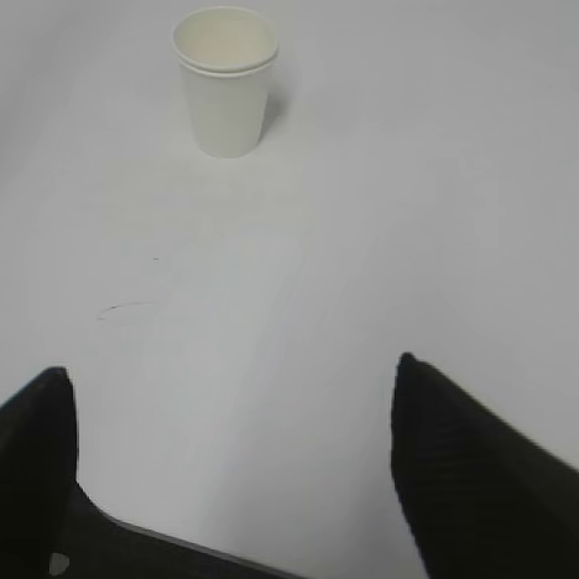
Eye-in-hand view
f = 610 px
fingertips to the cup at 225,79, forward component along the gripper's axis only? 32.5 cm
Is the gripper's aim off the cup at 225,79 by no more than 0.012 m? No
